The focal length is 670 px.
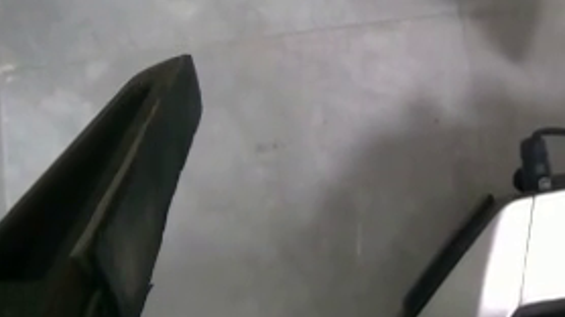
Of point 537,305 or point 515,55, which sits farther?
point 515,55

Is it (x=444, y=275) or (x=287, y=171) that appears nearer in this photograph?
(x=444, y=275)

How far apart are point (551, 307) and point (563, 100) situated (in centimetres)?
35.8

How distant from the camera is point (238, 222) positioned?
2.742 ft

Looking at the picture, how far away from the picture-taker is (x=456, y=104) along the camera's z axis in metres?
0.812

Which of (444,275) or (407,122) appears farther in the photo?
(407,122)

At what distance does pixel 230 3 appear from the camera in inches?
33.51

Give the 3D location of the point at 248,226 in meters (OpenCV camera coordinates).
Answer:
(-0.035, 0.081, 0.834)

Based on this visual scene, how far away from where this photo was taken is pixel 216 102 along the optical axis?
0.845m

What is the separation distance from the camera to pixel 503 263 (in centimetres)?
53.4

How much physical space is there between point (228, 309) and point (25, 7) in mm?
452

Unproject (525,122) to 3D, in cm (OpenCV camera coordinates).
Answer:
(30.7, -4.4, 79.7)

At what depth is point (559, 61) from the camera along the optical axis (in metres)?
0.798

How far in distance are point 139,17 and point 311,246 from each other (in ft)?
1.179

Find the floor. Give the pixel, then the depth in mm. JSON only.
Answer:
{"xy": [444, 88], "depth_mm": 815}

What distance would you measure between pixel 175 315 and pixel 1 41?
0.399 meters

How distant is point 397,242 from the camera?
812 mm

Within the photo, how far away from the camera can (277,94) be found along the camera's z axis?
2.751 ft
